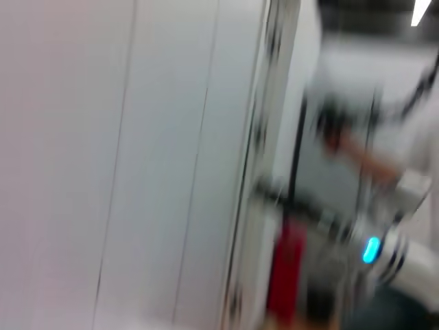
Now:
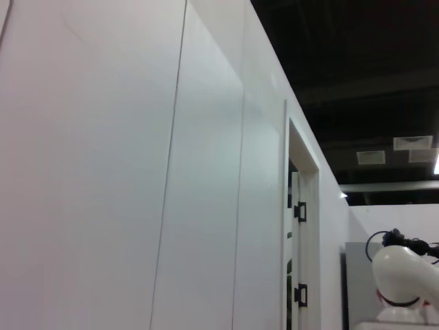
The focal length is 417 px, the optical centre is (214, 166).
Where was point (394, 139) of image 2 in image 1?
out of view
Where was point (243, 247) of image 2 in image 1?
[214, 88]
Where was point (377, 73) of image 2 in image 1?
out of view
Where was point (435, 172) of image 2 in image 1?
[412, 20]
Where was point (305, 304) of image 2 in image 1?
[262, 143]
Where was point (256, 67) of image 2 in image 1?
out of view
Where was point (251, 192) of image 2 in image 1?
[228, 27]
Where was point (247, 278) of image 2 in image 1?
[214, 119]
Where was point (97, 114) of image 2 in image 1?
out of view
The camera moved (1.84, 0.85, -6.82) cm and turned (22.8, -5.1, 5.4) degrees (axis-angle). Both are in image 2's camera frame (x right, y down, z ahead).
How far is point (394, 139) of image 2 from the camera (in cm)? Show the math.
Same point in image 1: out of view, so can't triangulate
Depth ~ 527.7 cm
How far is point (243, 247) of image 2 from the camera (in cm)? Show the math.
Same point in image 1: (214, 88)
Lens distortion: small
Corrected for the turn = (214, 88) rotated by (-22.8, 5.1, -5.4) degrees = (252, 255)
Disparity in x = 252 - 243 = 9 px, too small to triangulate
Depth ~ 116.6 cm
